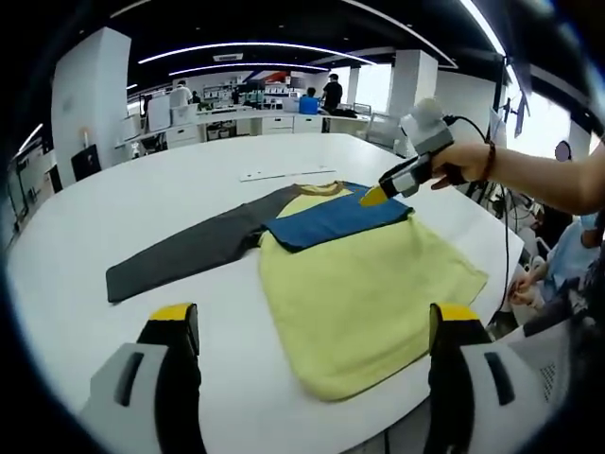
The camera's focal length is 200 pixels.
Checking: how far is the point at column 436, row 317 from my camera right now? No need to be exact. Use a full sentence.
From the viewpoint of this photo, the point at column 436, row 317 is 8 cm away.
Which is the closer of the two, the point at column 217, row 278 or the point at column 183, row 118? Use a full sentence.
For the point at column 217, row 278 versus the point at column 183, row 118, closer to the camera is the point at column 217, row 278.
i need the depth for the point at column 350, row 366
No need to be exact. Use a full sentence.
The point at column 350, row 366 is at a depth of 17 cm.
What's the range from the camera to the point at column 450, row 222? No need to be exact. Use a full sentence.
The distance from the camera to the point at column 450, row 222 is 42 cm.
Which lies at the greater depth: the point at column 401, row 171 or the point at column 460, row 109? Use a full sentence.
Of the two, the point at column 401, row 171 and the point at column 460, row 109, the farther is the point at column 460, row 109.
